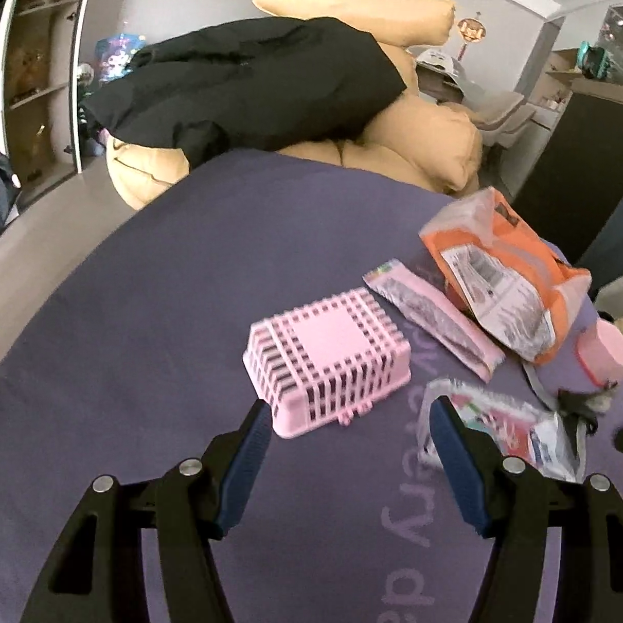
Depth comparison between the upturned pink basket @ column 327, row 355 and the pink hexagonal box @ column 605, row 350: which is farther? pink hexagonal box
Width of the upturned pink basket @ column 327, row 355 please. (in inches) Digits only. 3.2
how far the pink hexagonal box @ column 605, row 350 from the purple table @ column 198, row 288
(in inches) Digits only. 13.4
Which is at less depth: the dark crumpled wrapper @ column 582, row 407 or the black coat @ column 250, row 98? dark crumpled wrapper
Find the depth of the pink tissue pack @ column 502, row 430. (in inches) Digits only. 6.7
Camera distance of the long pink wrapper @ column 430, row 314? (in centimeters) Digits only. 21.8
